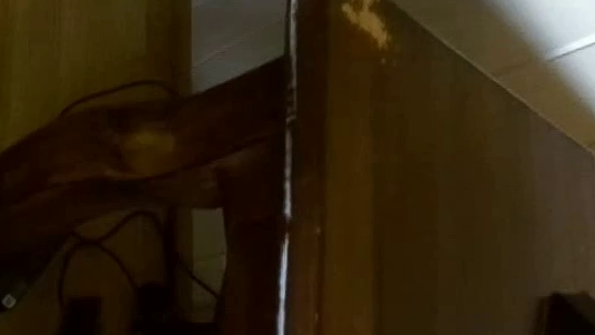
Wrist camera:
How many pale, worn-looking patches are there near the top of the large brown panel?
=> One patch
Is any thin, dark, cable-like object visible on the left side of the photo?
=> Yes, thin, dark, cable-like loops are visible on the left side.
Please tell me the depth of the surface at 270,300 as seen from the camera. Answer in mm.
=> 258 millimeters
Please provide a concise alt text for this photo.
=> A dim, close view of brown wooden surfaces, with a pale tiled surface in the upper right.
Judging from the image, how far is the surface at 313,168 from the spot at 461,194, in mm?
=> 86 millimeters
is the spot at 461,194 behind the surface at 313,168 depth-wise
Write 1 for yes and 0 for no.
=> 1
What distance separates the surface at 396,13 from the camera, in mm?
=> 330 millimeters
